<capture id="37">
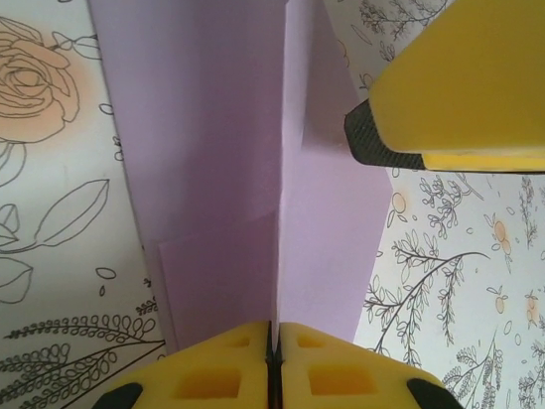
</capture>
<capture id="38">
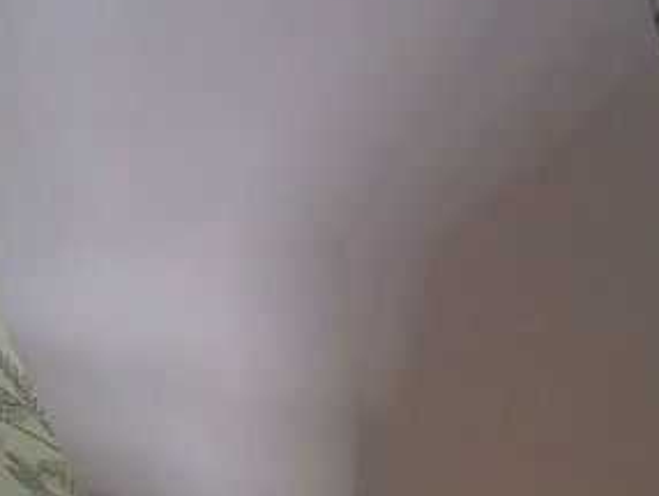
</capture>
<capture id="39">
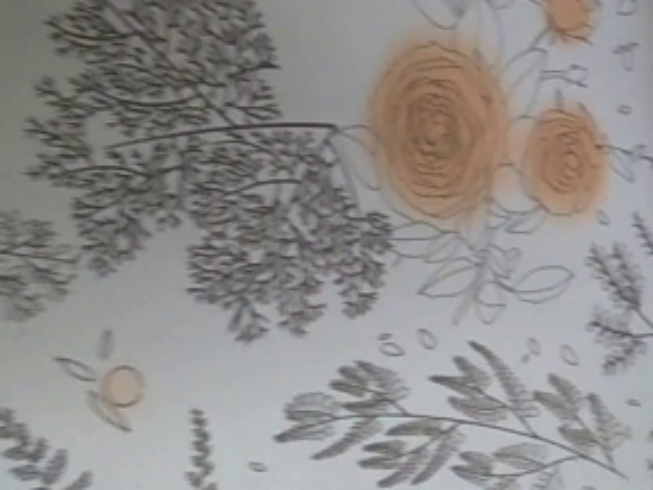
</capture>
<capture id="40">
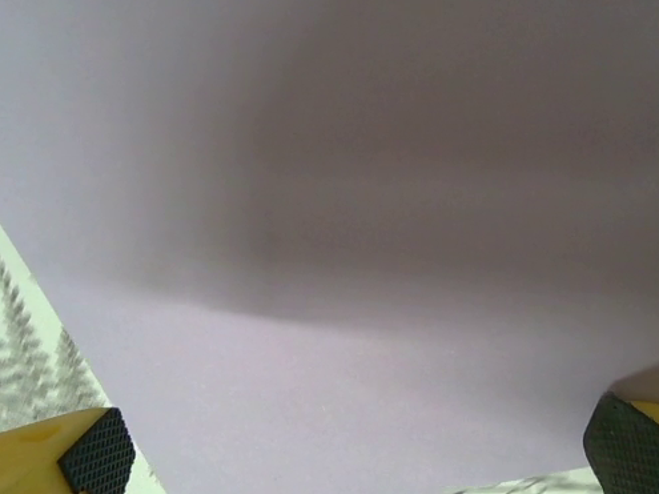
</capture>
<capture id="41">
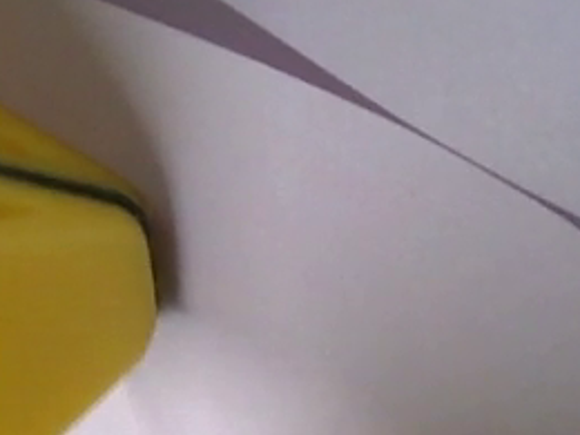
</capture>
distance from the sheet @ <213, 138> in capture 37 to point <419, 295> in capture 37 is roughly 10.6 centimetres
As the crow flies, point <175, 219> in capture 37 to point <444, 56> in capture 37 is 7.2 centimetres.
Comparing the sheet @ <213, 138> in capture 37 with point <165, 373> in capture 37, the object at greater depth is the sheet @ <213, 138> in capture 37.
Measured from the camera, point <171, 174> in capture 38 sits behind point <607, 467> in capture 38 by 2.6 centimetres.
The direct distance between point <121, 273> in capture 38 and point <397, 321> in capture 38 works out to 4.2 centimetres.
